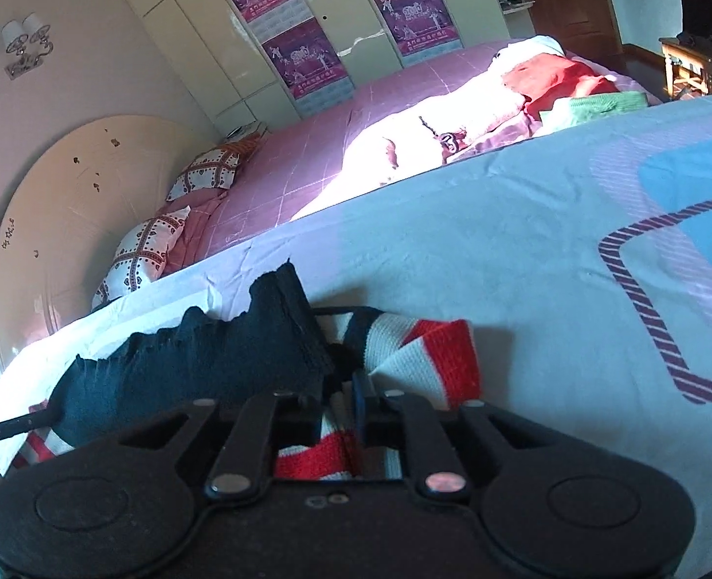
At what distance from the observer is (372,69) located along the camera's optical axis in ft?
6.555

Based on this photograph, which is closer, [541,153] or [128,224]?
[541,153]

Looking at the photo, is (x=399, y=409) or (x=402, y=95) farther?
(x=402, y=95)

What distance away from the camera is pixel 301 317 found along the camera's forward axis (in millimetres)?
181

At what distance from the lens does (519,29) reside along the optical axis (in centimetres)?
185.4

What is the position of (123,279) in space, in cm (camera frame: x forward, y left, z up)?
(102.3, 75.6, 3.5)

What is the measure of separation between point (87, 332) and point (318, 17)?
2.164m

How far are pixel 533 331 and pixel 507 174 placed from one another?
5.13 inches

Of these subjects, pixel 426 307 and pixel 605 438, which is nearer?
pixel 605 438

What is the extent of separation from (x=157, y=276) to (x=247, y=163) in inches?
32.58

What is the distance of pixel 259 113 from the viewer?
86.62 inches

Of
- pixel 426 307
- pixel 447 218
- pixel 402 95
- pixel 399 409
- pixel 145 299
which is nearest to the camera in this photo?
pixel 399 409

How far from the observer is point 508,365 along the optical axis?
0.147 m

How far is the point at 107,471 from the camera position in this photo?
5.1cm

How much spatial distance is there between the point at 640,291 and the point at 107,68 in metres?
2.264

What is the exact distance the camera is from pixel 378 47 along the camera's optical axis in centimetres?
189.2

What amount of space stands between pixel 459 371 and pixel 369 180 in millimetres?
794

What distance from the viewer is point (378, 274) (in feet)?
0.720

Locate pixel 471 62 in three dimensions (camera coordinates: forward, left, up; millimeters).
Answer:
(1266, -490, 950)

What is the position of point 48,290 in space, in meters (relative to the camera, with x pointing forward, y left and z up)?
(0.960, 1.086, 0.002)

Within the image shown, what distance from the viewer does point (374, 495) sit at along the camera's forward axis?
5.7 cm

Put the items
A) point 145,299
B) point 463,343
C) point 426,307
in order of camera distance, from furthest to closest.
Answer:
point 145,299
point 426,307
point 463,343

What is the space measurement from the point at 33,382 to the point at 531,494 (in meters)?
0.687
